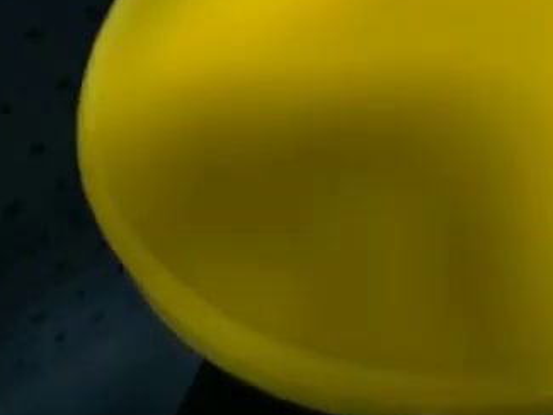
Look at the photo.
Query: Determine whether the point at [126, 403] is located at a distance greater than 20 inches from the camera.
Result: Nope.
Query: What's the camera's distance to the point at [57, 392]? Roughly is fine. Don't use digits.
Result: Fourteen inches.
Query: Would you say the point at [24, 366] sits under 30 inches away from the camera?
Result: Yep.
